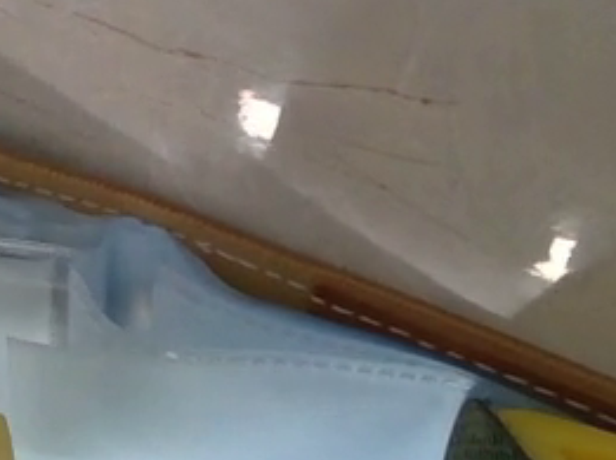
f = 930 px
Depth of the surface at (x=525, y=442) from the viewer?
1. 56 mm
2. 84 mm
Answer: 2
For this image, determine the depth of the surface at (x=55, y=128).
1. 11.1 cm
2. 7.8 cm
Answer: 1
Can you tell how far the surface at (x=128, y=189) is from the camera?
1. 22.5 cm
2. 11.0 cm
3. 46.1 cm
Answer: 2
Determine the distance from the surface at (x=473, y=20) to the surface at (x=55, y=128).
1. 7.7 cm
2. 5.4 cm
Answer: 2
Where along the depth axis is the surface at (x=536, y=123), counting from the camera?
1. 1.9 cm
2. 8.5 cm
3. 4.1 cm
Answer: 2
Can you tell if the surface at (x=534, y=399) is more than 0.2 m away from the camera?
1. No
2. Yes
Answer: 1
